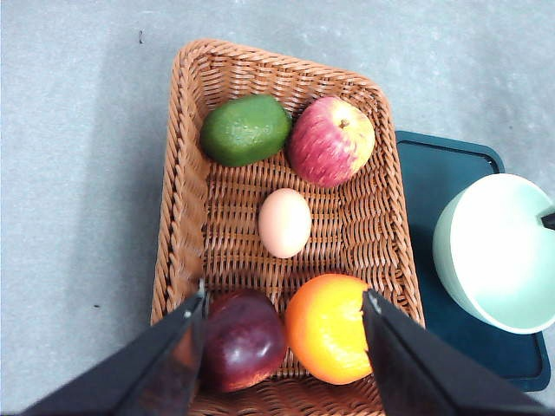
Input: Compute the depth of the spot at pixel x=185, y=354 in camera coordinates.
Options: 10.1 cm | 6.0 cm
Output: 10.1 cm
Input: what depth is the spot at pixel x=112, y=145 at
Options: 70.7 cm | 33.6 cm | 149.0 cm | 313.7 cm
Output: 33.6 cm
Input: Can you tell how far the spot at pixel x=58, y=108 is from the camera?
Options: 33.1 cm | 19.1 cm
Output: 33.1 cm
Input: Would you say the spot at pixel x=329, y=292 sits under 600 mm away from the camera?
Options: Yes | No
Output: Yes
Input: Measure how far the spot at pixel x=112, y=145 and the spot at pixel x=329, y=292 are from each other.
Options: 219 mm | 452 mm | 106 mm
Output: 219 mm
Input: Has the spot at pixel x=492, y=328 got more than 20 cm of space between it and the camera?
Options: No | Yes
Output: Yes
